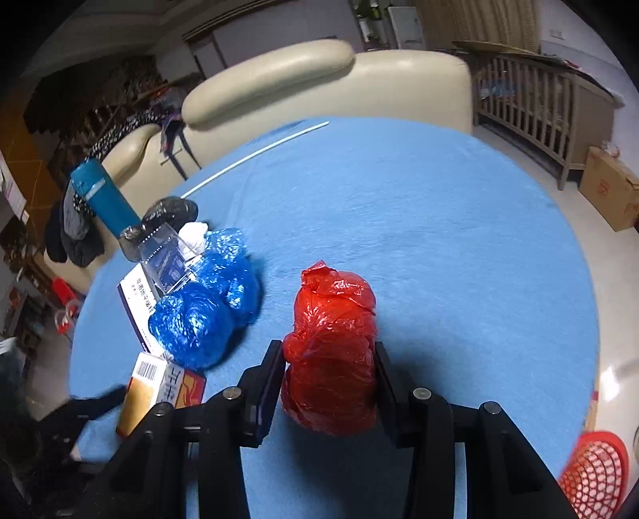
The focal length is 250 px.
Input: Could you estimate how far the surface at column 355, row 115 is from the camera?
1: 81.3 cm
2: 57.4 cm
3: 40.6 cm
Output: 2
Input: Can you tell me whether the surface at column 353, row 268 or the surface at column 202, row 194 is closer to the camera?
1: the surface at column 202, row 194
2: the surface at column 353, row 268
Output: 2
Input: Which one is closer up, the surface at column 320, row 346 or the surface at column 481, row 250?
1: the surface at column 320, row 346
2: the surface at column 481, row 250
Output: 1
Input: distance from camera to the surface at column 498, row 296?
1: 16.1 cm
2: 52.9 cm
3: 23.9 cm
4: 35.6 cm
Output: 1
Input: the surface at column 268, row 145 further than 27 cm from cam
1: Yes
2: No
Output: 1
